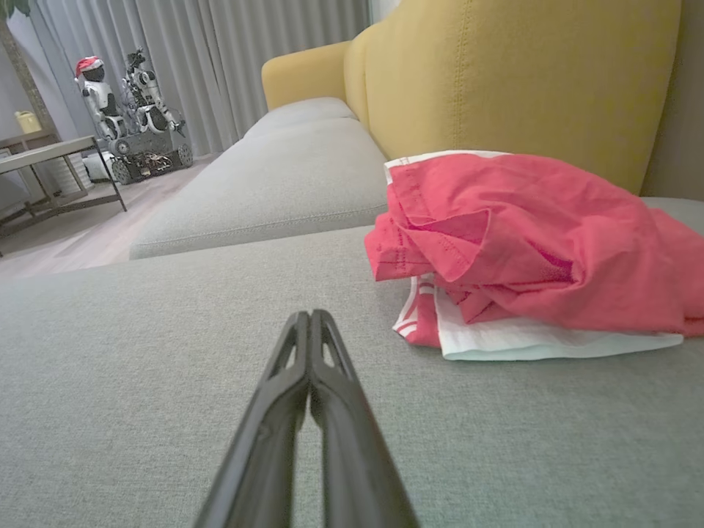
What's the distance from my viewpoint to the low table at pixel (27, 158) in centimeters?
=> about 168 cm
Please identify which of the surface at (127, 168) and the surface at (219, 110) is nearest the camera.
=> the surface at (127, 168)
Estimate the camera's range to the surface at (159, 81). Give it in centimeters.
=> about 330 cm
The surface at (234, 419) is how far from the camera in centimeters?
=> about 20 cm
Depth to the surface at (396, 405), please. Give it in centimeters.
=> about 20 cm
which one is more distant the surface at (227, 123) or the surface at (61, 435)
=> the surface at (227, 123)
